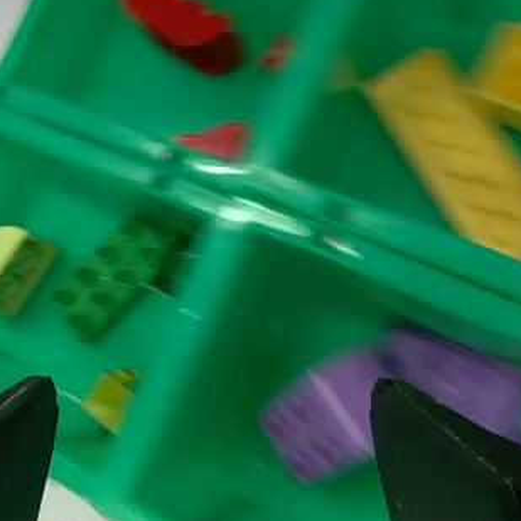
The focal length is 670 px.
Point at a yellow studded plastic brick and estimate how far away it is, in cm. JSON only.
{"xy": [464, 159], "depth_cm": 26.5}
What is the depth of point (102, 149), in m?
0.253
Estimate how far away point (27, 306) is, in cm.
34.8
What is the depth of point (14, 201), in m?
0.351
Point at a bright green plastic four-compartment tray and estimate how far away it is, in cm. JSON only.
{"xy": [326, 250], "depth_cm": 21.3}
